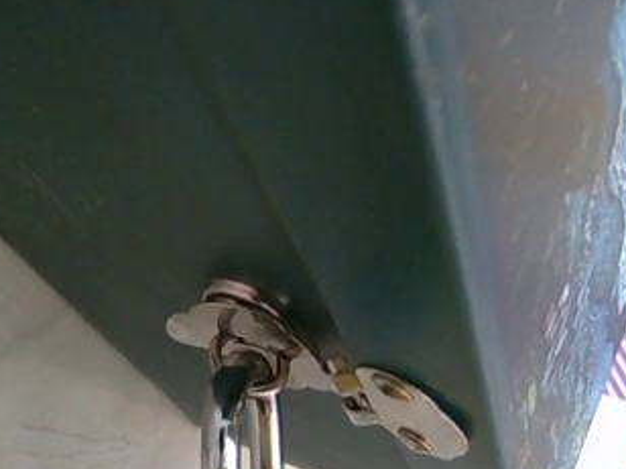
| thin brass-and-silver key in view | 0 |
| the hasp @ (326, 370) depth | 9 cm |
